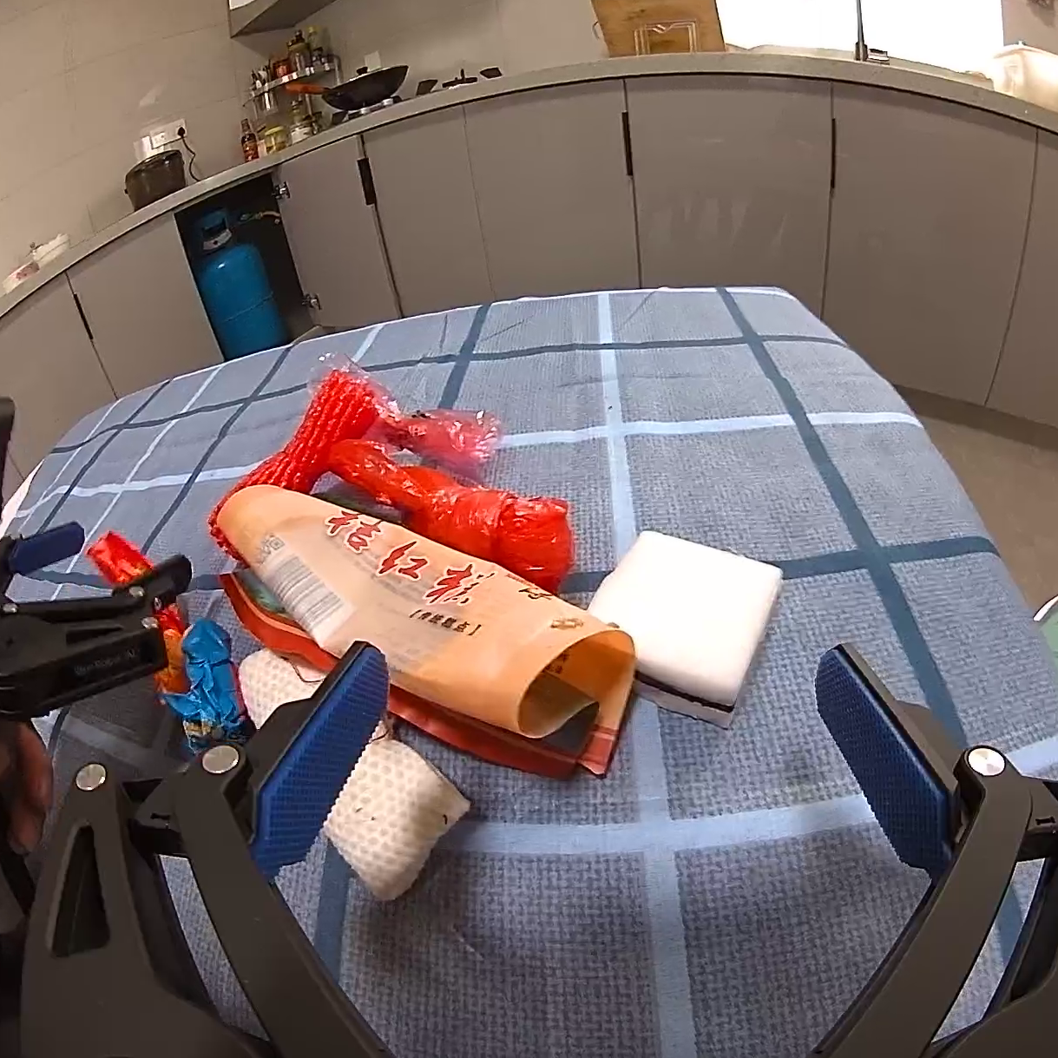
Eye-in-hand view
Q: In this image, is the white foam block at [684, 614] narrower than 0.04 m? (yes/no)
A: No
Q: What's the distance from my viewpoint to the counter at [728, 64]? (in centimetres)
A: Roughly 75.8 cm.
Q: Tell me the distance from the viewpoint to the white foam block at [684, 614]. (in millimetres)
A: Close to 170 mm.
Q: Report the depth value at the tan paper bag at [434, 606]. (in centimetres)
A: Roughly 15.2 cm.
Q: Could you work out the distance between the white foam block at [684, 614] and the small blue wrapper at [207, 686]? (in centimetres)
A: Around 17.7 cm.
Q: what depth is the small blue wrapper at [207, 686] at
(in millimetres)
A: That's 151 mm.
